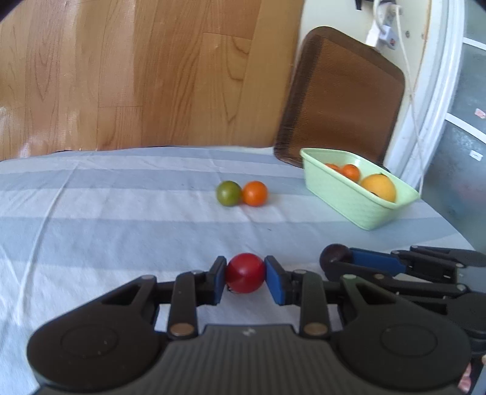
the depth move for the red tomato near 245,270 to reach the orange tomato near 255,192, relative to the camera, is farther
Along the camera's depth axis, the green tomato near 228,191 relative to the red tomato near 245,270 is farther.
Toward the red tomato near 245,270, the orange tomato near 255,192 must move in the image in this vertical direction: down.
The red tomato near 245,270 is the target; the vertical direction the green tomato near 228,191 needs to travel in the image is down.
